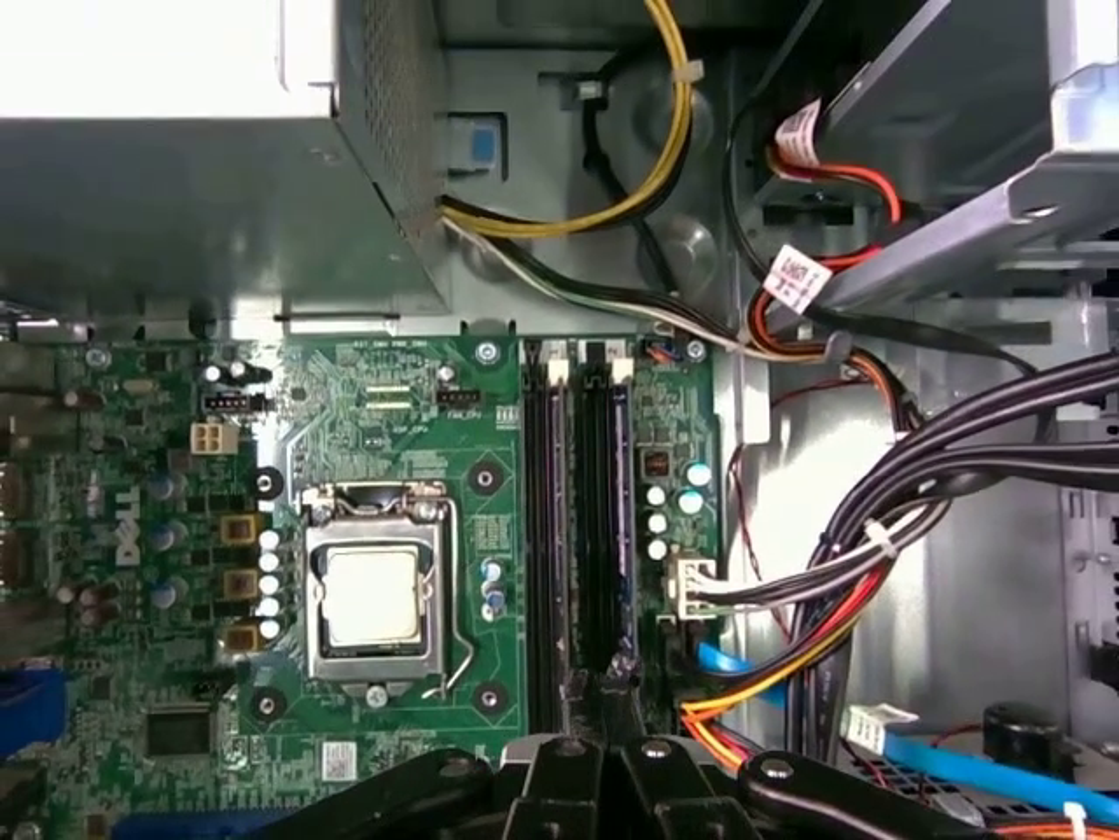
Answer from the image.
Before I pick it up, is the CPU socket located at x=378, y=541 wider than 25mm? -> Yes.
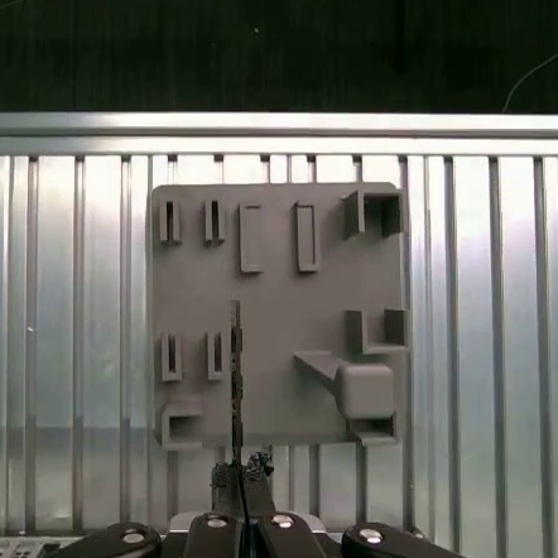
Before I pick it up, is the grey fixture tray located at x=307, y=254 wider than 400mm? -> No.
